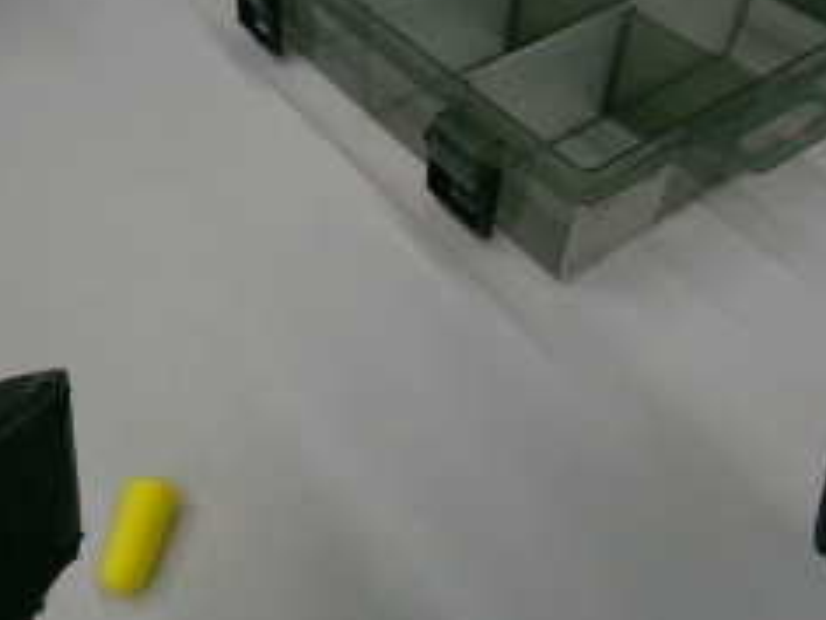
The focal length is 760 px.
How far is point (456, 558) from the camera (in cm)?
17.0
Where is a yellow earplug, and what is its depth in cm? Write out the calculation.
Position in the image: (145, 502)
Edge pixels: (116, 594), (154, 481)
Span in pixels = sqrt((154 - 116)^2 + (594 - 481)^2) = 119 px
Real span ≈ 2.5 cm
Depth = focal length * real span / span in pixels = 760 * 2.5 / 119 = 16.0 cm
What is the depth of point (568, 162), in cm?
18.3
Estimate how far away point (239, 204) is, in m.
0.242
